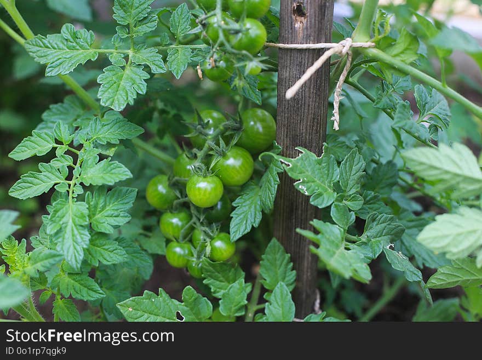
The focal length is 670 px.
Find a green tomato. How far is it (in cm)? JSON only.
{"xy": [257, 130], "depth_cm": 45.9}
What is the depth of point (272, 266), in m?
0.460
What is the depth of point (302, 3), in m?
0.420
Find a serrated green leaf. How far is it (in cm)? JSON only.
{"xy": [337, 252], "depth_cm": 38.4}
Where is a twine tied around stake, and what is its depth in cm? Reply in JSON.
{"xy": [319, 63], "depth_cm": 40.3}
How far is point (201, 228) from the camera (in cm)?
46.0
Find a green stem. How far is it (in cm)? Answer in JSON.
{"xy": [385, 110], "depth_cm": 44.4}
